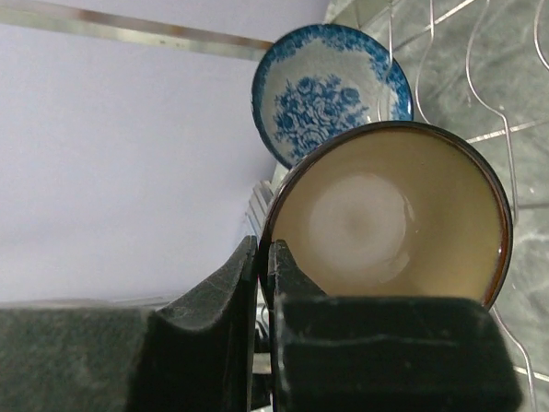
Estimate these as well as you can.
**Estimate the distance between the camera and the spot at (367, 246). [inches]**
6.9

**How far back is the spot at (179, 264) relative to the spot at (457, 267), as seen by the camera (inches)?**
20.9

**Tell me the distance from the viewpoint to the spot at (400, 50). [inches]**
12.6

**Find how much deeper the spot at (148, 273) is than the spot at (61, 218) in this image. [inches]**
5.4

**What's the camera depth reading for the spot at (105, 64) (inches)?**
16.8

**How far off is the spot at (457, 267) from the spot at (367, 246) (inches)?**
1.7

**how far apart the spot at (148, 273) and the spot at (61, 218)
[inches]**
7.6

